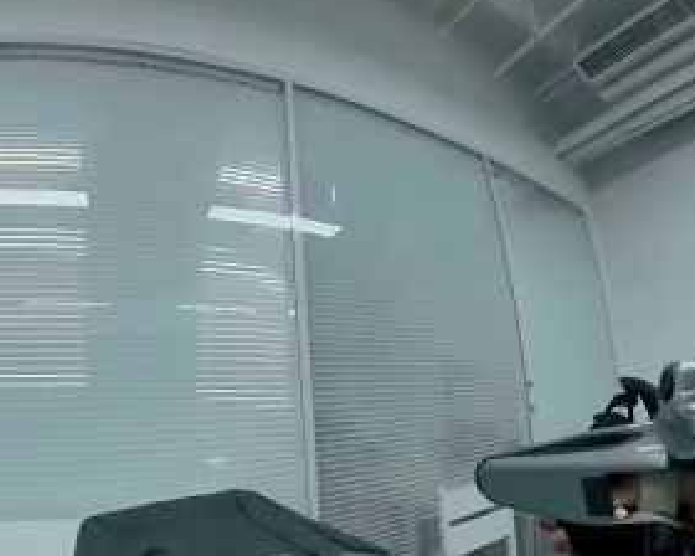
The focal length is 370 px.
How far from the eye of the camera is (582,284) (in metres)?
2.244

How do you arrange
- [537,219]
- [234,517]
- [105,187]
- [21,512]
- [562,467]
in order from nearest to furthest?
1. [562,467]
2. [234,517]
3. [21,512]
4. [105,187]
5. [537,219]

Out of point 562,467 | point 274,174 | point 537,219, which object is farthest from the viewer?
point 537,219

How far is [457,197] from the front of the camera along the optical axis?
179.7 cm

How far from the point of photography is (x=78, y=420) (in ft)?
2.426

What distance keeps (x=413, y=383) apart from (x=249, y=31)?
1.617m

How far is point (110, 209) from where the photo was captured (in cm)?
98.3

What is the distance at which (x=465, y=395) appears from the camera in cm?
139.7

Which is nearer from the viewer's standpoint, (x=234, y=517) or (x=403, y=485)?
(x=234, y=517)

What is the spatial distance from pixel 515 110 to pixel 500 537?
102.07 inches

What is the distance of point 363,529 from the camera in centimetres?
100.0

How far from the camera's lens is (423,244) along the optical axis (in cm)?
155.4

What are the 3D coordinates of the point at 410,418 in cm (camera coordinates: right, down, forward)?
(22.8, 47.9, 123.1)

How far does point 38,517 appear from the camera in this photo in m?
0.596

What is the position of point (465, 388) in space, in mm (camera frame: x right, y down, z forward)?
(473, 421, 1409)

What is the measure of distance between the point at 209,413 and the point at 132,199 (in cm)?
66.9

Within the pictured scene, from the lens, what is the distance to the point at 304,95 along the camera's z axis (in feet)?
5.033

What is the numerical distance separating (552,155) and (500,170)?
0.819 metres

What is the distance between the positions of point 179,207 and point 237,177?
228mm

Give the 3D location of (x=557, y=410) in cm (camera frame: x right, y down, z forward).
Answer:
(107.9, 62.3, 169.6)

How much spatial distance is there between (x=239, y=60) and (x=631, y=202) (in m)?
2.625

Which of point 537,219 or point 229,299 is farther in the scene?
point 537,219

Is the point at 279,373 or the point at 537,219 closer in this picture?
the point at 279,373
